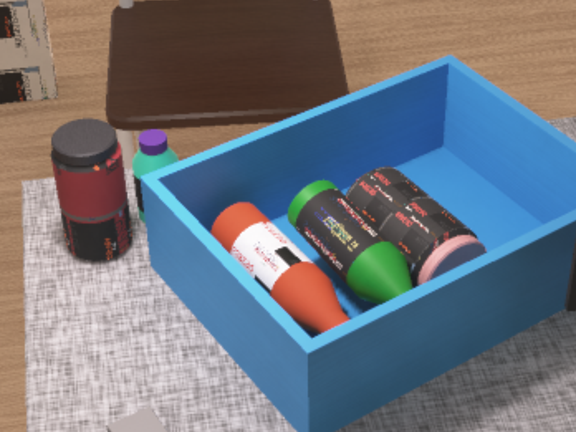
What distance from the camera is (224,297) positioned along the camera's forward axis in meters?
1.200

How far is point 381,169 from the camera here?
1.325 meters

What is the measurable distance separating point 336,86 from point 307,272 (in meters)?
1.109

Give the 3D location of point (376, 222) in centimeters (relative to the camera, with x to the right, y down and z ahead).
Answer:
(9.0, 0.7, 128.6)

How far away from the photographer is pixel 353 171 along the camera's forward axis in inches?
56.51

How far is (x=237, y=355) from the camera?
4.030 ft

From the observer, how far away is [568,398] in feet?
3.916

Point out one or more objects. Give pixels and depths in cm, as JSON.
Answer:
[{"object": "jar", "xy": [91, 189], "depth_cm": 129.2}, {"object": "bottle", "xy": [350, 242], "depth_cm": 123.3}]

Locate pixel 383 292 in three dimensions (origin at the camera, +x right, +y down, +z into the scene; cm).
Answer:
(9.1, 7.3, 121.2)

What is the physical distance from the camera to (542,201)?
1.374m

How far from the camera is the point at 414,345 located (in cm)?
116.7

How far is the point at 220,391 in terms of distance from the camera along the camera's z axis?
3.974ft
